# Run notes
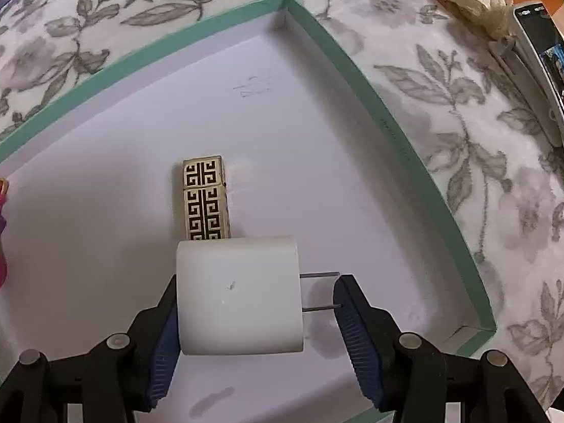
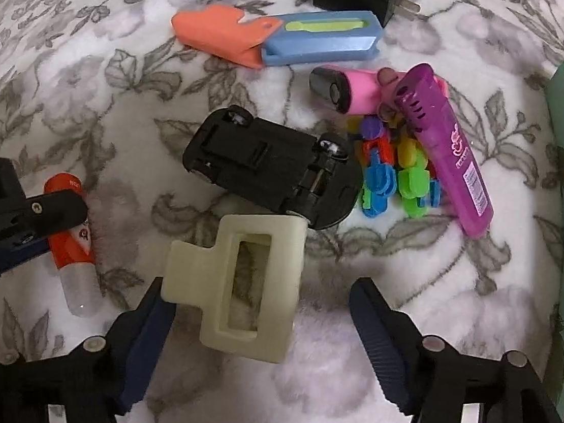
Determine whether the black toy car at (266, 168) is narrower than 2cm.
Nope.

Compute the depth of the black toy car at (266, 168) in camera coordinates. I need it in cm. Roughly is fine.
Approx. 12cm.

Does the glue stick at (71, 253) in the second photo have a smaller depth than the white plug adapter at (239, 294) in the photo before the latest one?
Nope.

